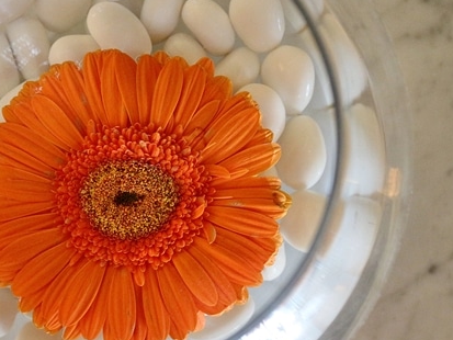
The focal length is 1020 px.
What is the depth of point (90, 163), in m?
0.320
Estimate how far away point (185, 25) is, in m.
0.363
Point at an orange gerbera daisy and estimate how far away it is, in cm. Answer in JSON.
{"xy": [129, 197], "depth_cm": 31.9}
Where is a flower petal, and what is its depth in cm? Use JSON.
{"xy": [121, 308], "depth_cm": 32.6}
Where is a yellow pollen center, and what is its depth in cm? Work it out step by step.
Pixel: (128, 199)
Endpoints: (80, 200), (178, 197)
Span in the image = sqrt((178 - 80)**2 + (200 - 197)**2) = 98 px
Physical span ~ 3.1 cm
Depth = focal length * physical span / span in the image = 1020 * 3.1 / 98 = 32.3 cm
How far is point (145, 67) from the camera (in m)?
0.321
